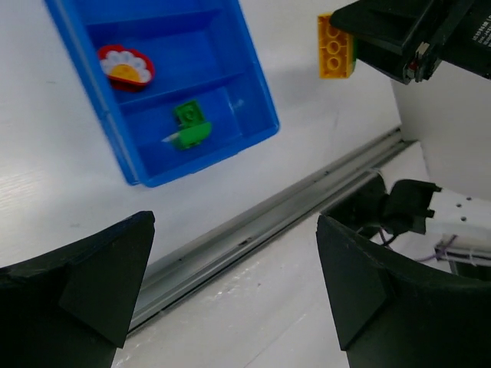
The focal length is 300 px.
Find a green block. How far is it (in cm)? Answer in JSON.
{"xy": [189, 114], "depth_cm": 40.0}
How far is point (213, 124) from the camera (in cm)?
43.4
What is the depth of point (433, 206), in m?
0.462
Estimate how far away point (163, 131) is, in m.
0.392
